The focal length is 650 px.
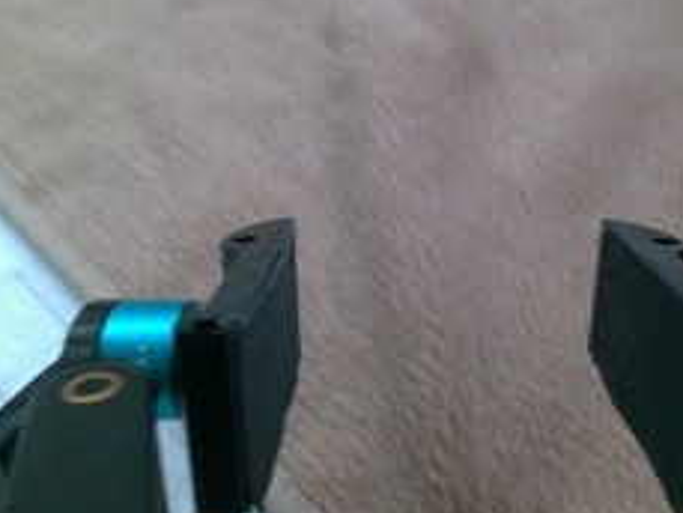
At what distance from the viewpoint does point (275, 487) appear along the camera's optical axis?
0.460 feet

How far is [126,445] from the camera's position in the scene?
0.199ft

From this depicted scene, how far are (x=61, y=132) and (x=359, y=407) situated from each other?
4.83 inches

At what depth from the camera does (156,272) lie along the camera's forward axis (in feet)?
0.56

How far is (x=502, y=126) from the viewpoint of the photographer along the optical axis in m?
0.20

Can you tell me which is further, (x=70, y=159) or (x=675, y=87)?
(x=675, y=87)

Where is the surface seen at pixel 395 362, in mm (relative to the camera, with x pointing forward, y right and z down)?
(157, 13, 26)

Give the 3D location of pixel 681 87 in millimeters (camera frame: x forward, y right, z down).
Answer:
(217, 119, -59)

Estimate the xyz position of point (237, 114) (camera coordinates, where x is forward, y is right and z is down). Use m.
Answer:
(0.203, -0.032, -0.044)

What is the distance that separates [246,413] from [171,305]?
17mm

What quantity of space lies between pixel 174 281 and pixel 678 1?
0.22 metres

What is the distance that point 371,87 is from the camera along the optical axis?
0.21 meters

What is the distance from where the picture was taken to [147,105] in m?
0.20

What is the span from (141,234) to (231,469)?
0.11m

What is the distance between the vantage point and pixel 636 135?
203mm

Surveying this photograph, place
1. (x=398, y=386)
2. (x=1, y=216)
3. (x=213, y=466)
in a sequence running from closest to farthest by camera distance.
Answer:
(x=213, y=466), (x=398, y=386), (x=1, y=216)

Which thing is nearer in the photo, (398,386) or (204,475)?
(204,475)

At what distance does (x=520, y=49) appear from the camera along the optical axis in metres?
0.23

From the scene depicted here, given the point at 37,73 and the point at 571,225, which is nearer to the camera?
the point at 571,225

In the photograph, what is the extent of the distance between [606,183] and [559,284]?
0.04 metres

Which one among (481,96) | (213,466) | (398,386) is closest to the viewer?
(213,466)

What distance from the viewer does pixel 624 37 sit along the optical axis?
23.2 centimetres
